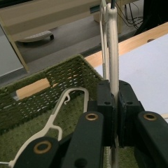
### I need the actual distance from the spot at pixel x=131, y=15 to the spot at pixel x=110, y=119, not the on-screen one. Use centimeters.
213.0cm.

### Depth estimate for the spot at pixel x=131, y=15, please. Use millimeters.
1912mm.

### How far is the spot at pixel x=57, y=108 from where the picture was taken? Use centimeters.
33.6cm.

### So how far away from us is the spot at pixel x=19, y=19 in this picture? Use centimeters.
127.0cm.

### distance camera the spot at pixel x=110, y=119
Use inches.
3.1in.

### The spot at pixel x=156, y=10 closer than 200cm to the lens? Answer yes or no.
Yes.

